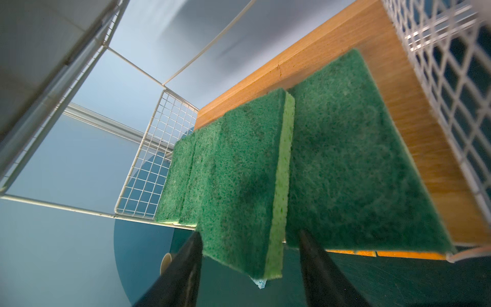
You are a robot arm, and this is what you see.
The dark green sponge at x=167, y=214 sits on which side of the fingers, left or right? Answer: left
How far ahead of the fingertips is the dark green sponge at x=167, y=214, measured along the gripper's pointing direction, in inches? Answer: 3.9
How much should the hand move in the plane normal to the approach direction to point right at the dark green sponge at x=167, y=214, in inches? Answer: left 4.0 and down 3.4
